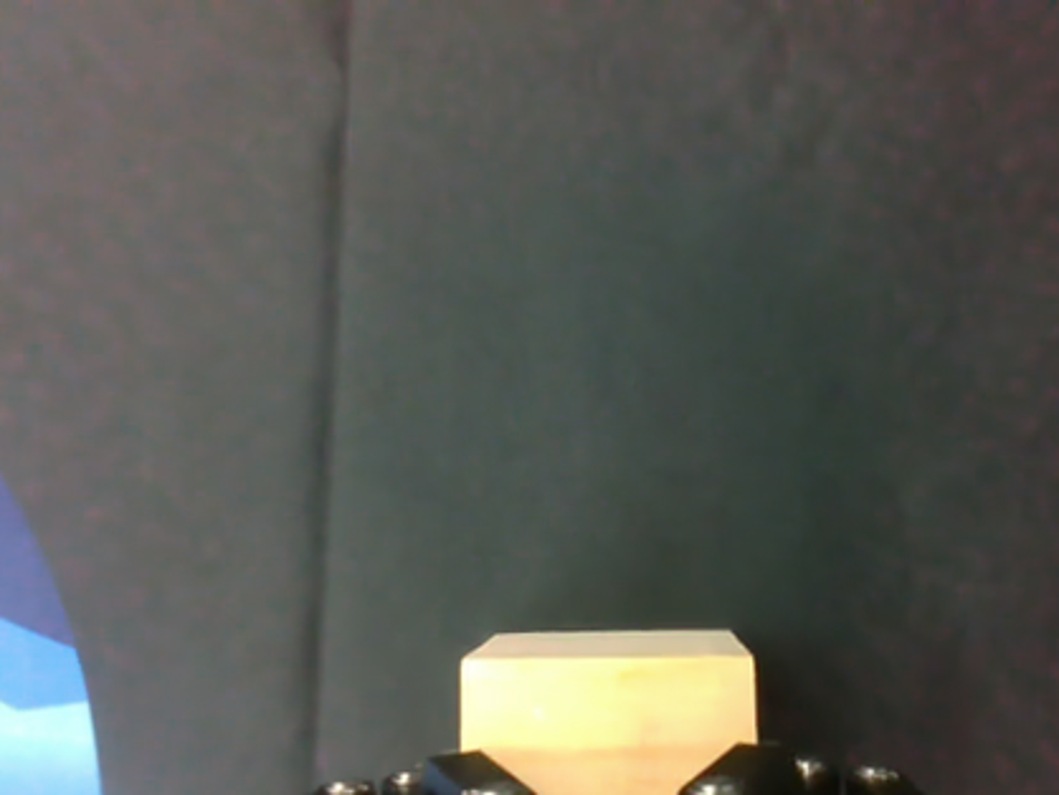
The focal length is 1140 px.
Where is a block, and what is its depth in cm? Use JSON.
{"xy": [606, 710], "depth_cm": 20.0}
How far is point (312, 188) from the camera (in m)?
0.30
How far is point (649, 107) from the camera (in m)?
0.31
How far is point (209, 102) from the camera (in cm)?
30.8
